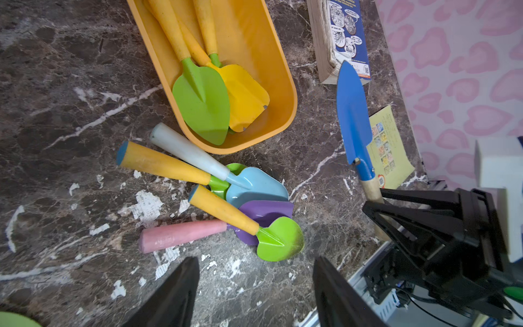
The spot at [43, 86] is 0 inches above the table.
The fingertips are 7 inches off the table.
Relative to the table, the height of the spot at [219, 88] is 1 inch.
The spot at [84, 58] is 0 inches above the table.
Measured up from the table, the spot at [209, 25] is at 1 inch.
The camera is 11 inches above the table.
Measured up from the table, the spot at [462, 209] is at 7 inches.
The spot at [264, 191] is 1 inch above the table.
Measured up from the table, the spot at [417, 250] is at 6 inches.
